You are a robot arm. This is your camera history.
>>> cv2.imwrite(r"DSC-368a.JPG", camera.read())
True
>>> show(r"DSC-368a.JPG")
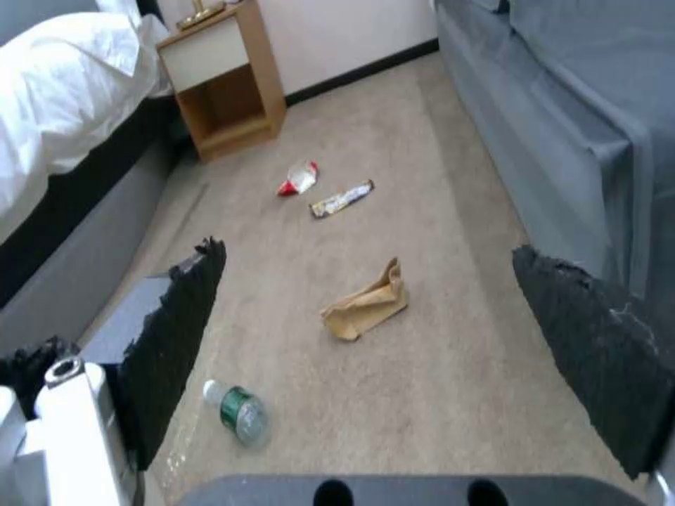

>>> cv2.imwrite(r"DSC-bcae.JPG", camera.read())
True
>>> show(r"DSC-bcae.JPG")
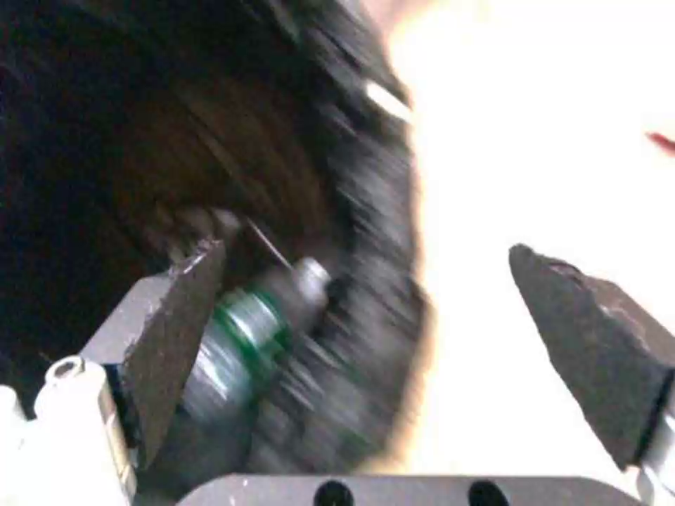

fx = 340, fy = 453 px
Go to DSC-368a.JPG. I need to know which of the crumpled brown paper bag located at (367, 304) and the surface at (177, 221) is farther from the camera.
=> the surface at (177, 221)
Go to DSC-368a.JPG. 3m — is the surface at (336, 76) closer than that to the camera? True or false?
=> true
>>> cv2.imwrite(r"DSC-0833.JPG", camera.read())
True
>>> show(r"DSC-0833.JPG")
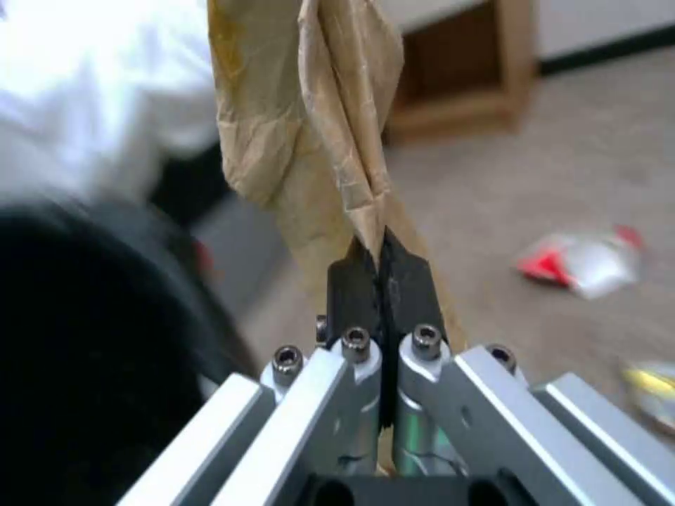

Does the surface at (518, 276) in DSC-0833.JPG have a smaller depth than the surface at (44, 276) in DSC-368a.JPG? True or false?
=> true
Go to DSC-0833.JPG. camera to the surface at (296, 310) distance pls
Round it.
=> around 0.76m
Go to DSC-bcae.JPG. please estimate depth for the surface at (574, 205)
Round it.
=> around 0.47m
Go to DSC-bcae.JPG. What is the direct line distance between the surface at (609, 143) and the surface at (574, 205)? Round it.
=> around 0.11m
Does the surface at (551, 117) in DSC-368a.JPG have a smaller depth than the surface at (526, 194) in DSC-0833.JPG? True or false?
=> true
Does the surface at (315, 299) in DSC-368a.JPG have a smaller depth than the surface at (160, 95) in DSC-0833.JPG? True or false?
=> false
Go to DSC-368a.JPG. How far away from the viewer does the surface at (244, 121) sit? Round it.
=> around 1.70m
